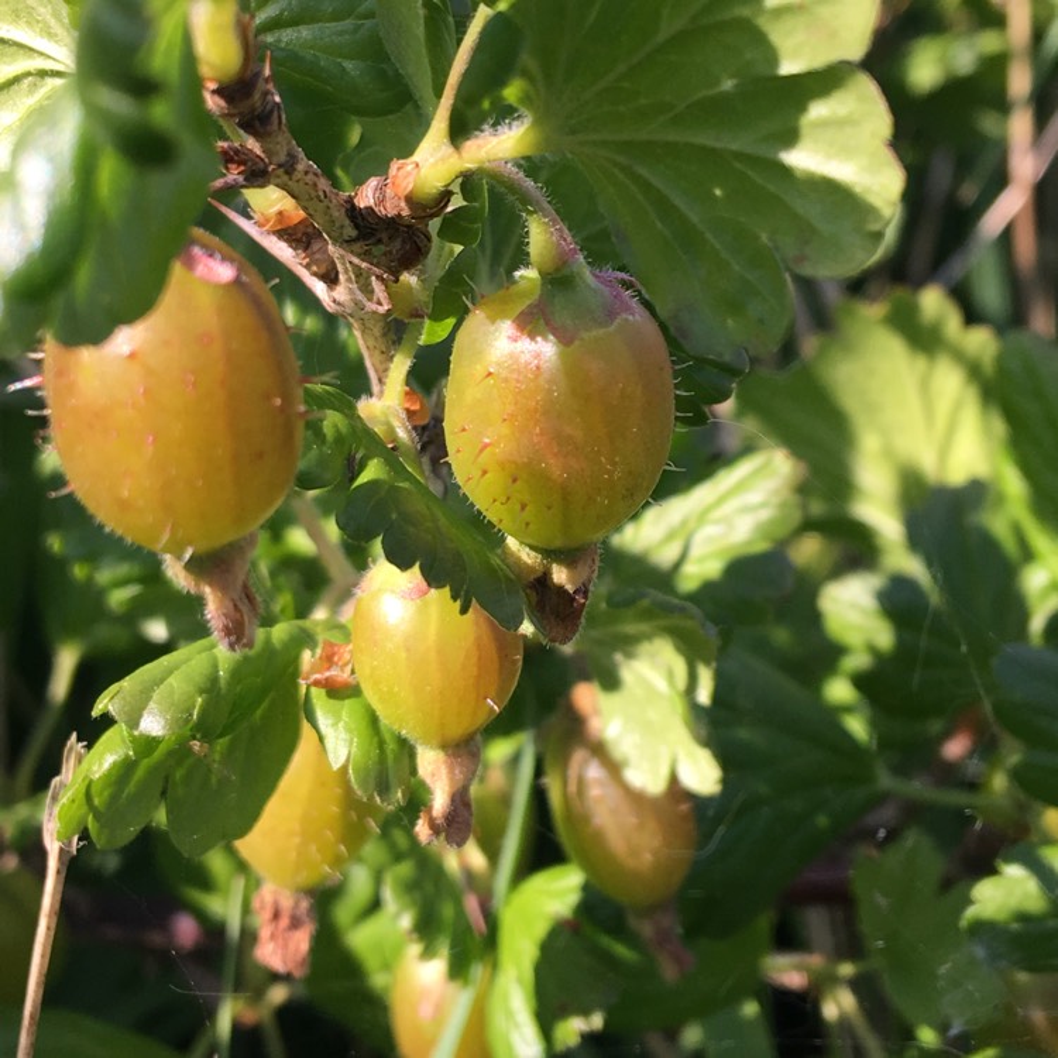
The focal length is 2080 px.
> How far from the camera would you say the serrated green leaf near column 143, row 199 is? A rough figure will do.
4 in
